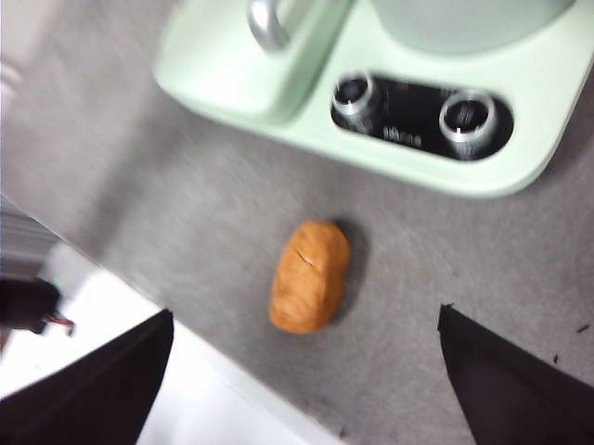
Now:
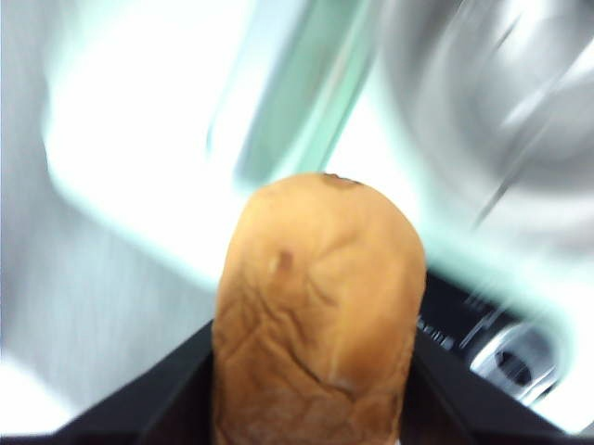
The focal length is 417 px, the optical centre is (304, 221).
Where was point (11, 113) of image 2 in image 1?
[134, 89]
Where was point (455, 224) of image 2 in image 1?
[424, 46]
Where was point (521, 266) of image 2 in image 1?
[471, 61]
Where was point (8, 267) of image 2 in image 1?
[116, 195]
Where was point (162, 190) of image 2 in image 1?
[227, 61]
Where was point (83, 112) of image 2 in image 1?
[183, 30]
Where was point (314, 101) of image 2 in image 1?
out of view
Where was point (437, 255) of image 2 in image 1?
[413, 71]
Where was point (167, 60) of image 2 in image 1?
out of view
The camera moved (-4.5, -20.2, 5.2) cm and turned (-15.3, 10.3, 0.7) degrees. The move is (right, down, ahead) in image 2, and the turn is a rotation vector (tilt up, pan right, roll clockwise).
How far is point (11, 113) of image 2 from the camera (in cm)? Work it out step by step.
Match in image 1: (134, 89)
Lens distortion: small
Without the rotation = (134, 89) rotated by (15.3, -10.3, -0.7) degrees = (2, -69)
Disparity in y = -69 - 113 = -182 px
Pixels from centre = -69 - 221 = -290 px
Depth = (focal length * move down - pixels from centre * move ahead) / disparity = (417 * (-20.2) - (-290) * 5.2) / (-182) = (-8423.4 - (-1508)) / (-182) = -6915.4 / (-182) = 38.0 cm
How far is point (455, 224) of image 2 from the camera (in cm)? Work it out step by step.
Match in image 1: (424, 46)
Lens distortion: small
Without the rotation = (424, 46) rotated by (15.3, -10.3, -0.7) degrees = (356, -97)
Disparity in y = -97 - 224 = -321 px
Pixels from centre = -97 - 221 = -318 px
Depth = (focal length * move down - pixels from centre * move ahead) / disparity = (417 * (-20.2) - (-318) * 5.2) / (-321) = (-8423.4 - (-1653.6)) / (-321) = -6769.8 / (-321) = 21.1 cm
